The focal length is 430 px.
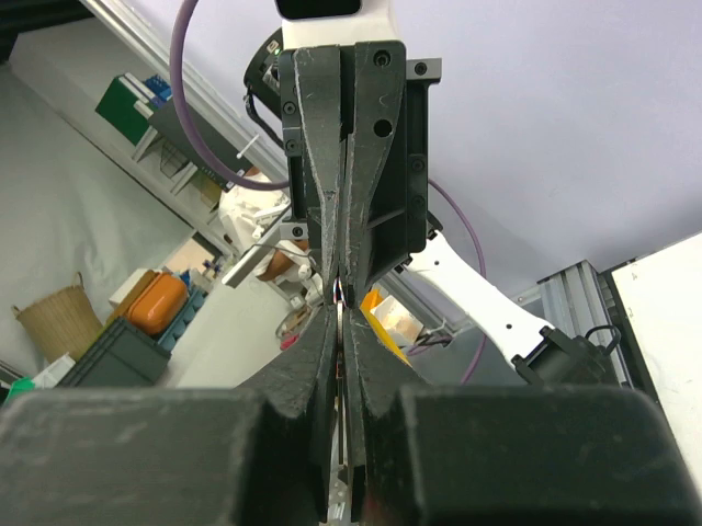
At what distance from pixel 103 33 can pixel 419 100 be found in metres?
3.567

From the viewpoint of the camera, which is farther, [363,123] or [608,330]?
[608,330]

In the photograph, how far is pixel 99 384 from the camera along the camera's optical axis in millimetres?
1918

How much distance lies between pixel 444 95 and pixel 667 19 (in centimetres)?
27.3

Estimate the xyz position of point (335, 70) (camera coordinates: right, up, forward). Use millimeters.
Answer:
(-6, 84, 190)

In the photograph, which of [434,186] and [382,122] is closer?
[382,122]

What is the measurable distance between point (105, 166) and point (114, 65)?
68.8 cm

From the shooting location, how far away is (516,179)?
67.8 centimetres

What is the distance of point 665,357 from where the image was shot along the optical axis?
530mm

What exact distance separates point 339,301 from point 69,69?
3349 millimetres

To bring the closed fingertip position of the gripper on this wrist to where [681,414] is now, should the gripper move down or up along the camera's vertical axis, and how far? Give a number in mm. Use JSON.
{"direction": "down", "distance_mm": 152}

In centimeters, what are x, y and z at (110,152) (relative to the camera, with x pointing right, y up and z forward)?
(-159.4, 72.8, 286.2)

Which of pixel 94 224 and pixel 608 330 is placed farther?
pixel 94 224

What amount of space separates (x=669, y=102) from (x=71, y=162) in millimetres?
3112

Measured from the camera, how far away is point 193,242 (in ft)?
10.210

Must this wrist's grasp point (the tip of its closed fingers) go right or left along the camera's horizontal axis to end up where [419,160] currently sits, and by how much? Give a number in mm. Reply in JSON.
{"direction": "right", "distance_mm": 38}

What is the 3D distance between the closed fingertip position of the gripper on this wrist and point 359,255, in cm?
2.4

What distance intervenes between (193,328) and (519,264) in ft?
7.056

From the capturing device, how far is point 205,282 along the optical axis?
285.9cm

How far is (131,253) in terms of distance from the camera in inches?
107.73

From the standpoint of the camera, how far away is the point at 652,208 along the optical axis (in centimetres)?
65.7

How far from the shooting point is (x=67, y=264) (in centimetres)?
243.0

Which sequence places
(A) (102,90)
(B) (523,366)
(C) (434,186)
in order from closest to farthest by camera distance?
1. (B) (523,366)
2. (C) (434,186)
3. (A) (102,90)

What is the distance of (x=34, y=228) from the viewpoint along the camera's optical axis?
2399mm

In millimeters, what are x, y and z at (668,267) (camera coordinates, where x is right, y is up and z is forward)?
(461, -9, 615)

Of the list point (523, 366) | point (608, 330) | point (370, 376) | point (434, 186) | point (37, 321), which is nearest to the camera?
point (370, 376)

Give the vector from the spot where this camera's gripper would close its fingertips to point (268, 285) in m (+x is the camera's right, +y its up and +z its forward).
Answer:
(-0.569, -0.151, 2.929)
